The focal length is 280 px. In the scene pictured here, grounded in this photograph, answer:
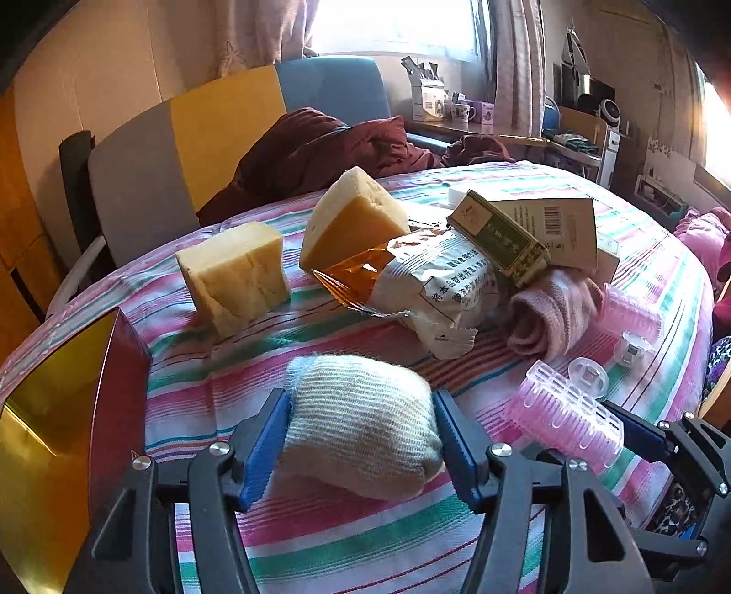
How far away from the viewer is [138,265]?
1.040 feet

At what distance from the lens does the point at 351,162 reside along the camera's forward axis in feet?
1.201

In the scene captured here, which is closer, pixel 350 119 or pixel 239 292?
pixel 239 292

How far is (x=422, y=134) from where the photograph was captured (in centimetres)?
94.8

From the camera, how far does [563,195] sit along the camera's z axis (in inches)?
14.67

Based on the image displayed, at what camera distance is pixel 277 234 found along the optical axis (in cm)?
17.2

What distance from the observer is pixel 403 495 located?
8.9cm

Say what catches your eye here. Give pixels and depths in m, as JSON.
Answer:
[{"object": "cream knitted sock roll", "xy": [361, 425], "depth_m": 0.093}, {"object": "snack bag", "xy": [434, 283], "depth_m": 0.127}]

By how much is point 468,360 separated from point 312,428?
3.93 inches

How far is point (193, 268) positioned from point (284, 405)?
108 mm

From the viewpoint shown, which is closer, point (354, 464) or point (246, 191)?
point (354, 464)

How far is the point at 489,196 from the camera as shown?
0.256 meters

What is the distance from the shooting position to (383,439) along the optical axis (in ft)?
0.293

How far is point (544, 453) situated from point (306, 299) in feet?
0.598

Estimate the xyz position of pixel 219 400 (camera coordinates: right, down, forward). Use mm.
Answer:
(-86, 50, 152)

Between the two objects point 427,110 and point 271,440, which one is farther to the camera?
point 427,110

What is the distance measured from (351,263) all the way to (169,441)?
154 millimetres

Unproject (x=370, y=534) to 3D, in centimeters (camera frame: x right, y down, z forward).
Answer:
(0.5, 9.1, 9.3)
